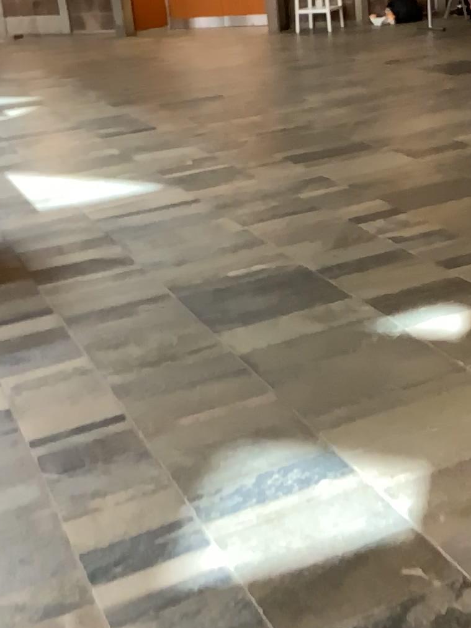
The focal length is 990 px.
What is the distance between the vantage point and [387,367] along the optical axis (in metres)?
3.30

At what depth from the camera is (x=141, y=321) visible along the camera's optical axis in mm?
3916

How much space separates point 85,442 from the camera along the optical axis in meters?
3.07

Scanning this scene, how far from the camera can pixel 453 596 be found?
2221 millimetres

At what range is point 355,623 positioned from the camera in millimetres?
2182

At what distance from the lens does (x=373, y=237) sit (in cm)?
451

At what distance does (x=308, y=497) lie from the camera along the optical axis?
2.64 metres

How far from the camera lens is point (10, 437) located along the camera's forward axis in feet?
10.4

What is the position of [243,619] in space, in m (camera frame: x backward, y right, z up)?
(-2.24, 0.02, -0.66)

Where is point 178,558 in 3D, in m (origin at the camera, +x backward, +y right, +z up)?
(-2.48, -0.13, -0.58)

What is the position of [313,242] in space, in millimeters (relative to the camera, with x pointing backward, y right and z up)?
(-4539, 357, 329)

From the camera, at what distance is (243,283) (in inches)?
164
